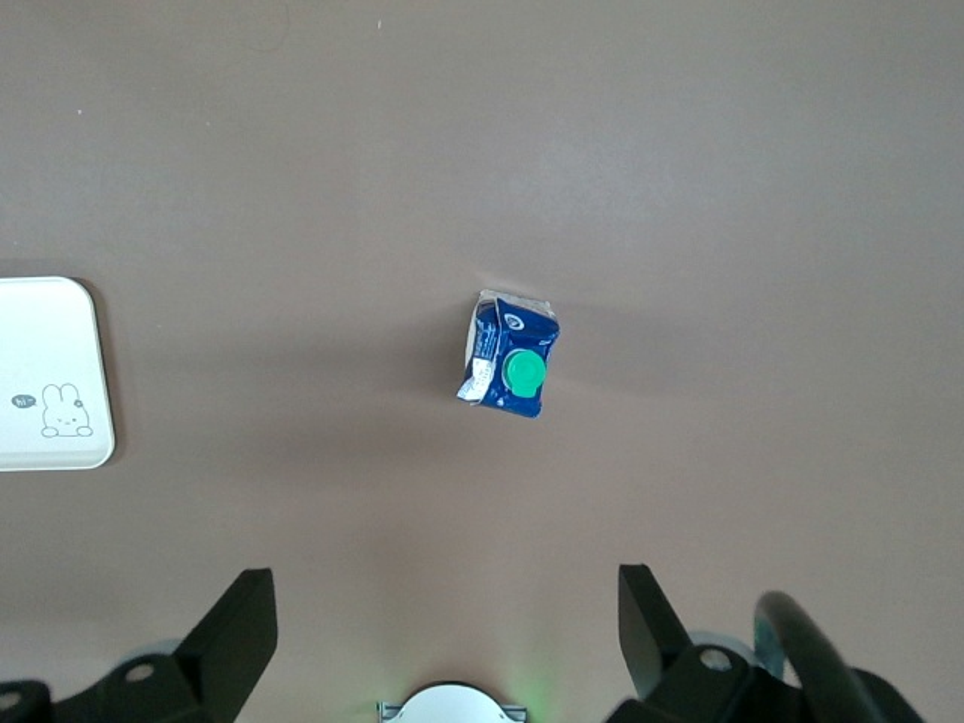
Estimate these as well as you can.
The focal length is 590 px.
1. Please work out how wide the cartoon animal drawing at (65,414) is.
4.8 cm
2. How wide does the green cap at (523,369) measure?
3.2 cm
3. distance camera the green cap at (523,369)
44.0 cm
